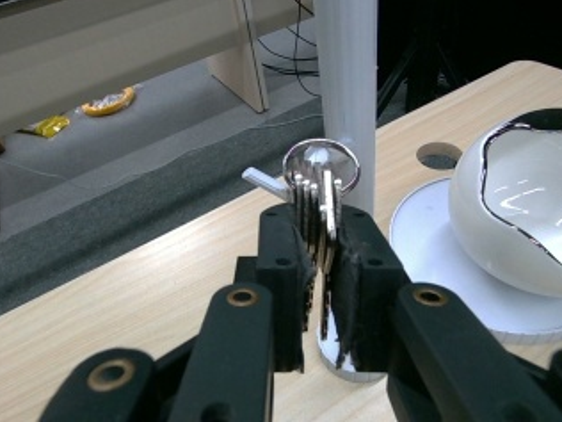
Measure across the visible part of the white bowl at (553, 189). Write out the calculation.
Real span ≈ 12.2 cm
Edge pixels: (553, 109), (553, 294)
Span in pixels = 294 − 109 = 185 px
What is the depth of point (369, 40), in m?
0.15
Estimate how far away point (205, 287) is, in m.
0.35
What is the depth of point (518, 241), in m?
0.23
